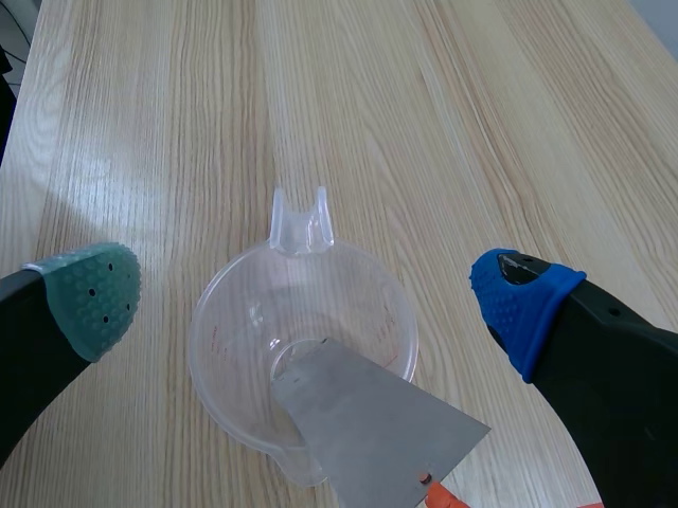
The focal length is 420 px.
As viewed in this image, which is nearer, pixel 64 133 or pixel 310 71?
pixel 64 133

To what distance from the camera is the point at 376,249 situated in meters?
0.294

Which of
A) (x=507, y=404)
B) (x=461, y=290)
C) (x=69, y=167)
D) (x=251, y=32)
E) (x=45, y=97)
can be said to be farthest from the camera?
(x=251, y=32)

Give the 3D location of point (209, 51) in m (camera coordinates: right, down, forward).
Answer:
(-0.124, -0.182, 0.373)

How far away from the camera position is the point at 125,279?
10.0cm

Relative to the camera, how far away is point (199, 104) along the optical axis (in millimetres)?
344

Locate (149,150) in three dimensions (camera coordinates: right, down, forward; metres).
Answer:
(-0.153, -0.079, 0.321)

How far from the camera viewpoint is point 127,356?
251 millimetres

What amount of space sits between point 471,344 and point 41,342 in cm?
23.6

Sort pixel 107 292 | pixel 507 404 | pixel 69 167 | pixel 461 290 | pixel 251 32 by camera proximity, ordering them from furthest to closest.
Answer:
pixel 251 32 → pixel 69 167 → pixel 461 290 → pixel 507 404 → pixel 107 292

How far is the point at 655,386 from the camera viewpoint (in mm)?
63

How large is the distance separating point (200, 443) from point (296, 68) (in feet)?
1.013

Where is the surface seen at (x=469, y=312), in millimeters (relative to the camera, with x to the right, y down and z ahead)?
(82, 41, 275)

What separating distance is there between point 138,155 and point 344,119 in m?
0.166

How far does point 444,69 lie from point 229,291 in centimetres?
28.0

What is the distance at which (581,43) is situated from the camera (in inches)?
16.05

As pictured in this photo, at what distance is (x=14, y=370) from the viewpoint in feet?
0.243

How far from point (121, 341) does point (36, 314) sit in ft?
0.655

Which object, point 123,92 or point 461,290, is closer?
point 461,290

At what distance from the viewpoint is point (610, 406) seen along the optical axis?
0.073 meters

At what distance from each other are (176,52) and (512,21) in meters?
0.331

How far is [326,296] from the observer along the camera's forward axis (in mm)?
275
